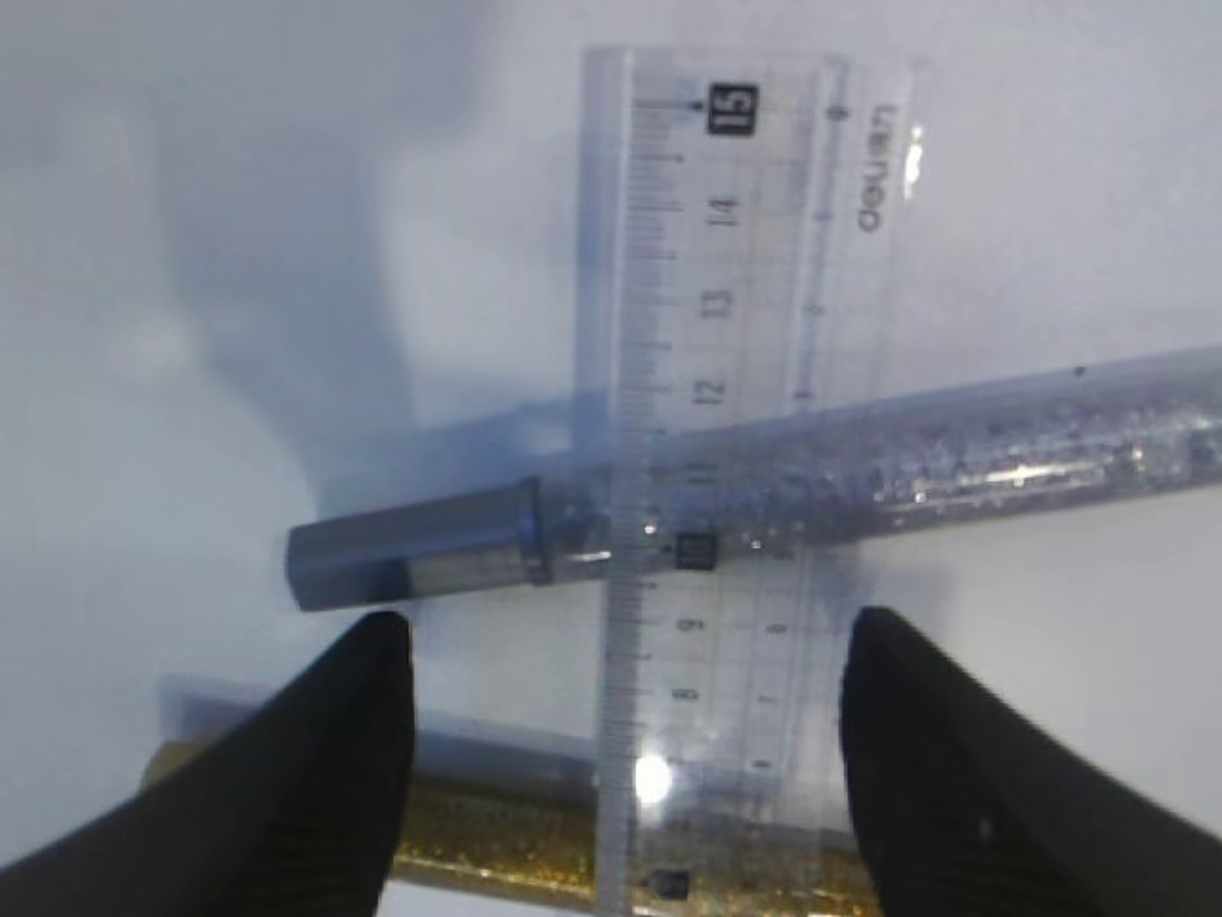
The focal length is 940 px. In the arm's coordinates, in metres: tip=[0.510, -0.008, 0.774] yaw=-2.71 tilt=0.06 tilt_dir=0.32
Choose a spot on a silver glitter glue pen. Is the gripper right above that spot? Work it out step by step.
Silver glitter glue pen: at (1114, 430)
Spot straight below the gripper: (632, 645)
Offset right in the image: about 0.056 m
Offset up in the image: about 0.033 m
Image right, in the arm's axes = (cos(yaw), sin(yaw)) = (cos(-2.71), sin(-2.71)) = (-0.908, -0.418)
Image up, in the arm's axes = (-sin(yaw), cos(yaw)) = (0.418, -0.908)
Move = offset right * image right + offset up * image up = 0.056 * (-0.908, -0.418) + 0.033 * (0.418, -0.908) = (-0.037, -0.053) m
Goal = tip + move = (0.510, -0.008) + (-0.037, -0.053) = (0.473, -0.061) m
Length of the move = sqrt((-0.037)^2 + (-0.053)^2) = 0.065 m
Lined up (within 0.02 m)? 0.065 >= 0.02, so no
